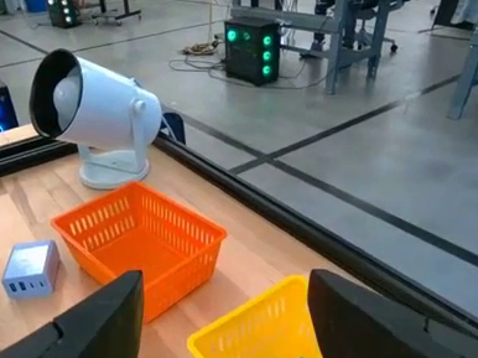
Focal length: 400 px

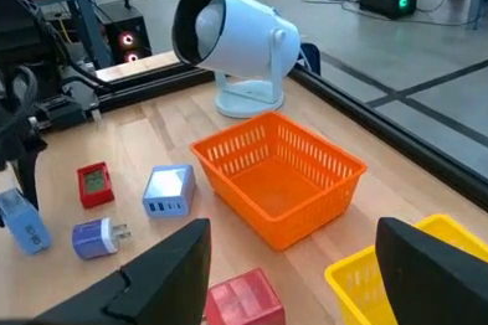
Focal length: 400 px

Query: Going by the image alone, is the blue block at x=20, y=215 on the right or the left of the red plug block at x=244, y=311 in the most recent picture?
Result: left
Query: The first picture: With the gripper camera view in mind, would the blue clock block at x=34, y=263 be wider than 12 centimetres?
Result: no
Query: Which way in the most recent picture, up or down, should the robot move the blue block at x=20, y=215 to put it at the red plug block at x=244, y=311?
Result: down
